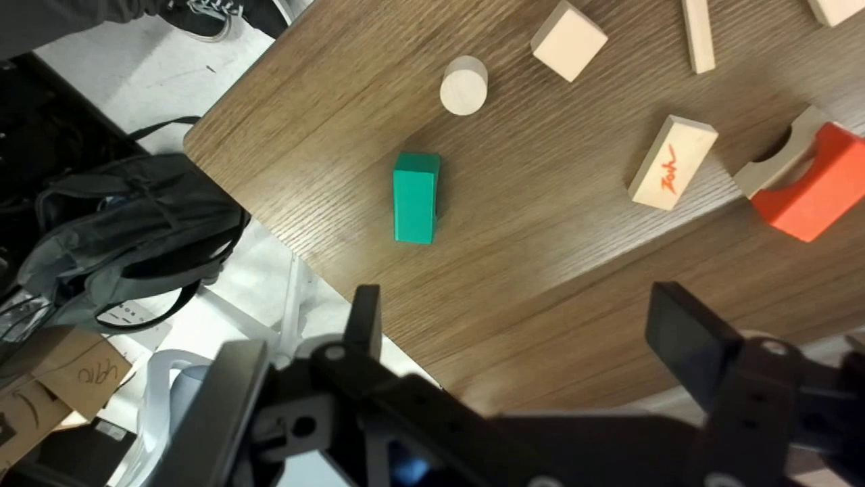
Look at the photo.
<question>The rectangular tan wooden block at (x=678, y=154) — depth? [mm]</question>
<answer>~324 mm</answer>
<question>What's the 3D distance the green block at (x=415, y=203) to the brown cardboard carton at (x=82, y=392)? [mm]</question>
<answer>~1275 mm</answer>
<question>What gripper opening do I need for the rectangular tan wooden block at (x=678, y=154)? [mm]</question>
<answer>~35 mm</answer>
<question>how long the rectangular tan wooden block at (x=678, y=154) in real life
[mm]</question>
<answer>~62 mm</answer>
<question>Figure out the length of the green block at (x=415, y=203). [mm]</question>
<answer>~66 mm</answer>
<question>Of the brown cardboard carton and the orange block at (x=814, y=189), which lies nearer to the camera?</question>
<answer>The orange block</answer>
